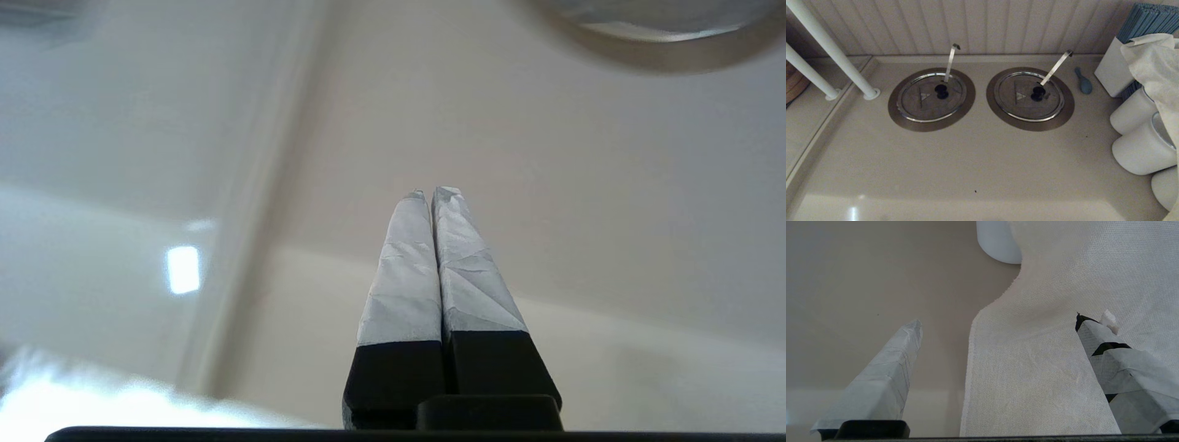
| distance camera to the spot at 266,413 | 11.9 inches |
